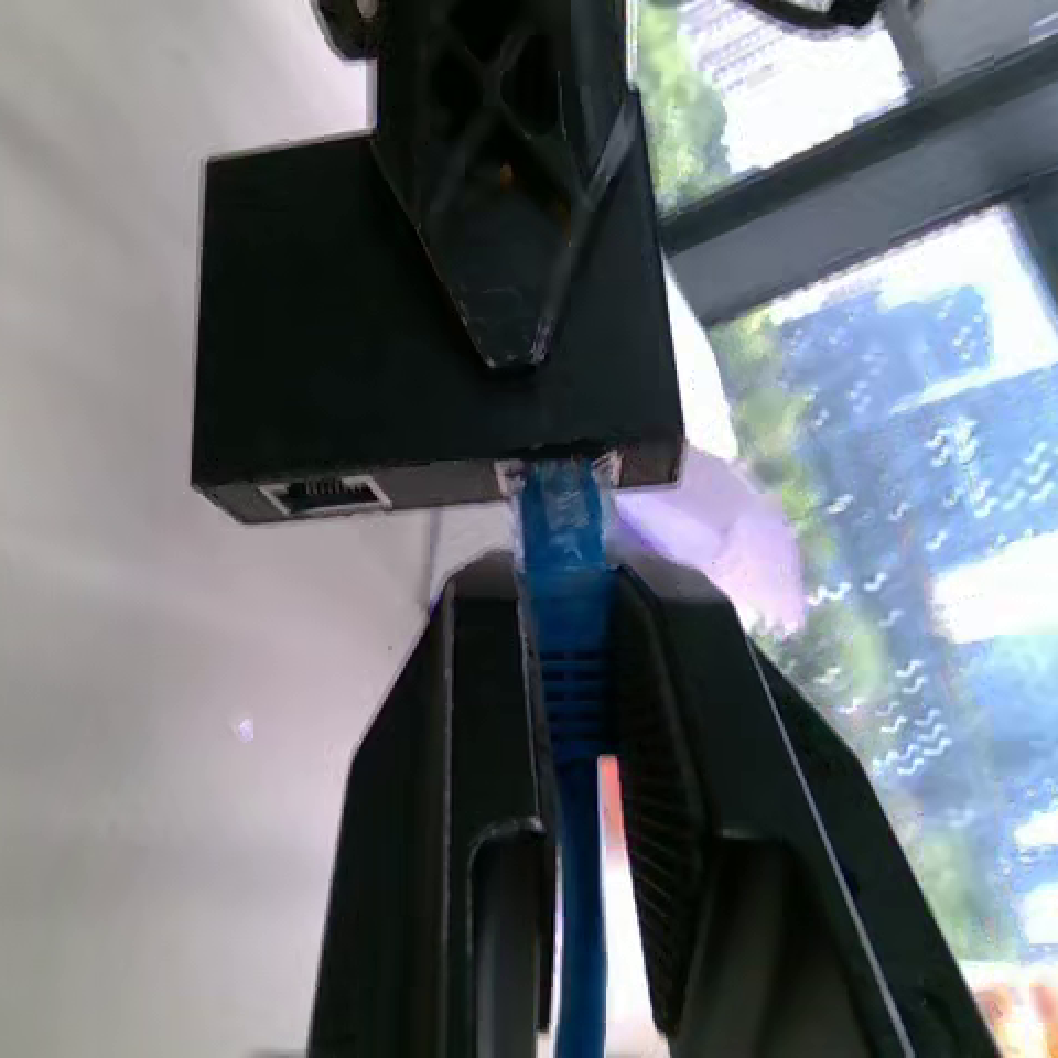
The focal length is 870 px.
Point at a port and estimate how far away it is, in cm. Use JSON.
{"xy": [309, 497], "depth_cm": 10.4}
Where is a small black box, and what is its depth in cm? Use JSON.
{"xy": [349, 397], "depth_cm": 9.9}
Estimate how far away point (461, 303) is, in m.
0.09
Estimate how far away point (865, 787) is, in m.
0.06
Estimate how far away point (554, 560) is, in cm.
8.8
